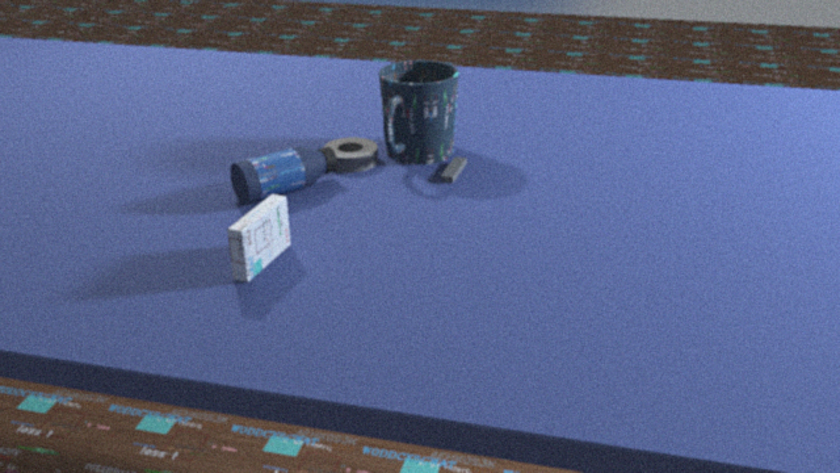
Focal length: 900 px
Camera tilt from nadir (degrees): 62
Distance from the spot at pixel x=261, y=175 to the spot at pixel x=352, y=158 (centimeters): 12.9
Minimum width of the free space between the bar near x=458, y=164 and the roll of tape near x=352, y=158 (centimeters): 9.0
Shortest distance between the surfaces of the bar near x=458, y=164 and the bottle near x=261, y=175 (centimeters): 12.1
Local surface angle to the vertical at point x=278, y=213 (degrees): 1
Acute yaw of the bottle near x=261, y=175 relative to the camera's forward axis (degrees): 55
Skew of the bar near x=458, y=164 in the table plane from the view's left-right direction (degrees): 72
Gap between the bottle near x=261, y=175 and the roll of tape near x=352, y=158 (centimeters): 1.2
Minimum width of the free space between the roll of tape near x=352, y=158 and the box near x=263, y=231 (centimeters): 18.4
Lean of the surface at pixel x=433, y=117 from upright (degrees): 4
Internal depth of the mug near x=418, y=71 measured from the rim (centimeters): 9.5
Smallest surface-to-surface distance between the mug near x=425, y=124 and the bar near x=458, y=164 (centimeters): 1.4
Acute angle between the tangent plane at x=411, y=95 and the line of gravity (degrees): 3
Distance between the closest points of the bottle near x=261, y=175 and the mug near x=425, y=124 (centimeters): 6.0
